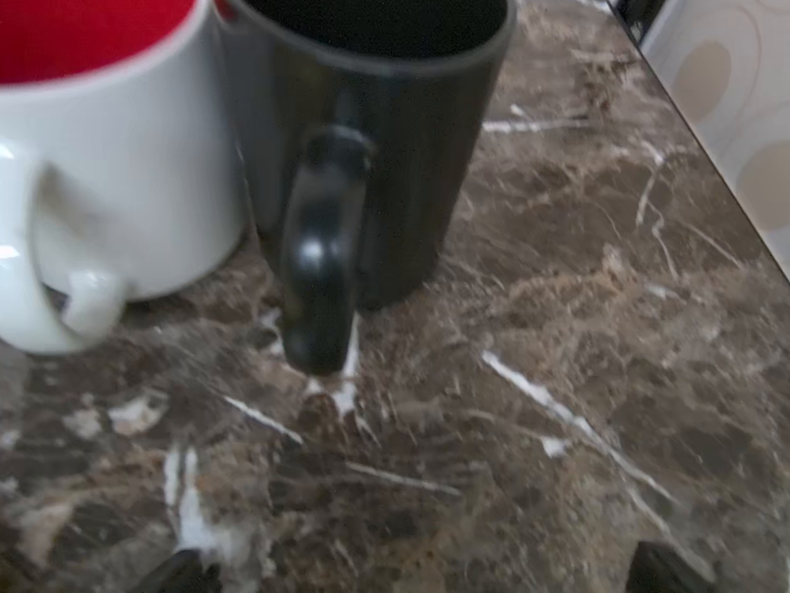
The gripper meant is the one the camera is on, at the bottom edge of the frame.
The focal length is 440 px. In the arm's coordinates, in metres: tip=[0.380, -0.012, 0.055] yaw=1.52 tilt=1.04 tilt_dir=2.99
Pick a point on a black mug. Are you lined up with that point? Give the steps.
Black mug: at (364, 100)
Going straight down, the gripper lands at: (388, 582)
Error right in the image: about -0.019 m
Error up in the image: about 0.084 m
Image right, in the arm's axes = (cos(yaw), sin(yaw)) = (cos(1.52), sin(1.52)) = (0.051, 0.999)
Image up, in the arm's axes = (-sin(yaw), cos(yaw)) = (-0.999, 0.051)
Move = error right * image right + error up * image up = -0.019 * (0.051, 0.999) + 0.084 * (-0.999, 0.051) = (-0.085, -0.015) m
New position = tip + move = (0.380, -0.012) + (-0.085, -0.015) = (0.295, -0.027) m
Length of the move = sqrt((-0.085)^2 + (-0.015)^2) = 0.086 m
Lined up (within 0.02 m)? 0.086 >= 0.02, so no
